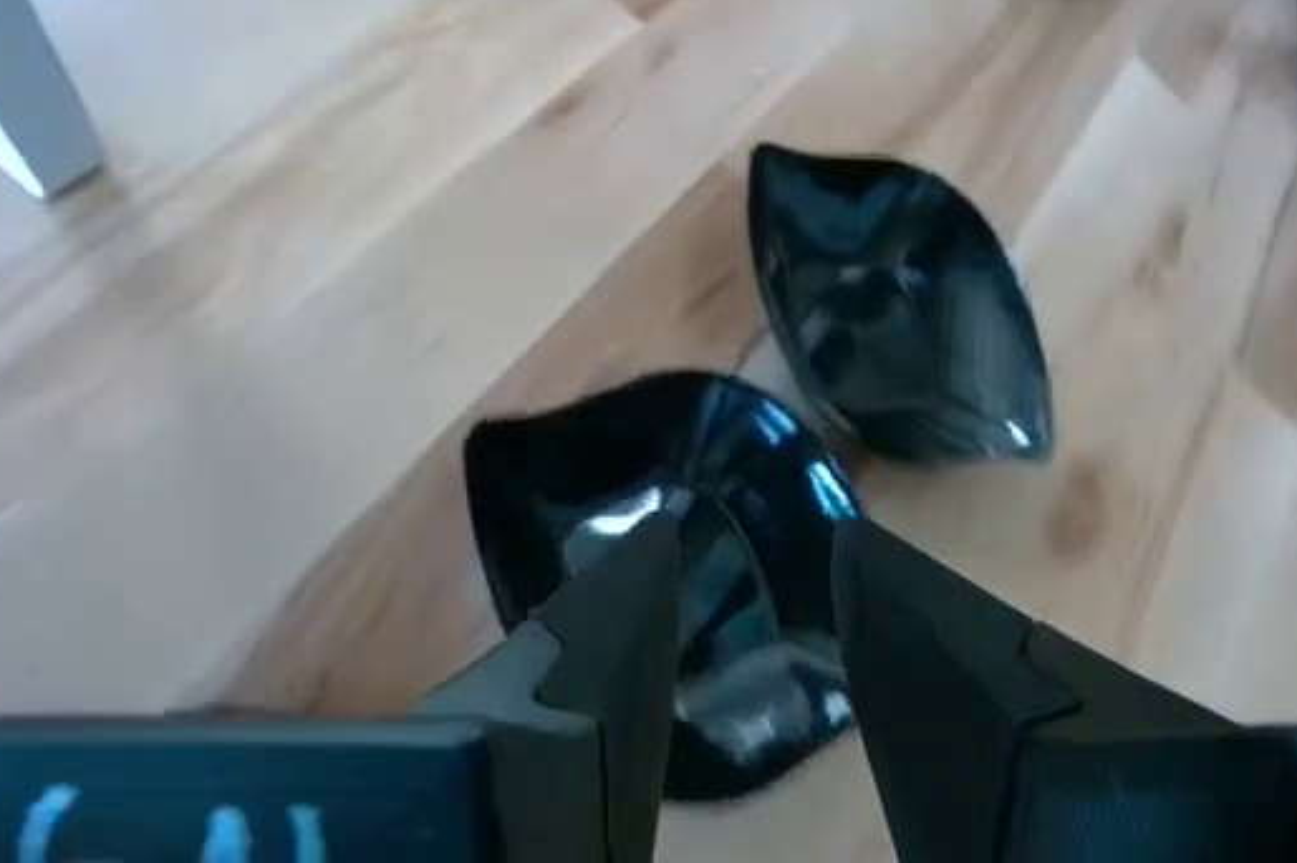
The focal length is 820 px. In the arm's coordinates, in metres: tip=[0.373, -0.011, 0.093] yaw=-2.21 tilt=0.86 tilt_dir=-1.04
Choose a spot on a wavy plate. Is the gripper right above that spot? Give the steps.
Wavy plate: at (637, 470)
Spot straight below the gripper: (584, 646)
Gap right in the image: about 0.006 m
Gap up in the image: about 0.038 m
Image right, in the arm's axes = (cos(yaw), sin(yaw)) = (cos(-2.21), sin(-2.21)) = (-0.597, -0.803)
Image up, in the arm's axes = (-sin(yaw), cos(yaw)) = (0.803, -0.597)
Move = gap right * image right + gap up * image up = 0.006 * (-0.597, -0.803) + 0.038 * (0.803, -0.597) = (0.027, -0.028) m
New position = tip + move = (0.373, -0.011) + (0.027, -0.028) = (0.400, -0.039) m
Length of the move = sqrt(0.027^2 + (-0.028)^2) = 0.039 m
Lined up (within 0.02 m)? 0.039 >= 0.02, so no
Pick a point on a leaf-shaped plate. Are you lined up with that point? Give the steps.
Leaf-shaped plate: at (894, 309)
Spot straight below the gripper: (584, 646)
Gap right in the image: about 0.073 m
Gap up in the image: about 0.089 m
Image right, in the arm's axes = (cos(yaw), sin(yaw)) = (cos(-2.21), sin(-2.21)) = (-0.597, -0.803)
Image up, in the arm's axes = (-sin(yaw), cos(yaw)) = (0.803, -0.597)
Move = gap right * image right + gap up * image up = 0.073 * (-0.597, -0.803) + 0.089 * (0.803, -0.597) = (0.028, -0.112) m
New position = tip + move = (0.373, -0.011) + (0.028, -0.112) = (0.401, -0.123) m
Length of the move = sqrt(0.028^2 + (-0.112)^2) = 0.115 m
Lined up (within 0.02 m)? 0.115 >= 0.02, so no
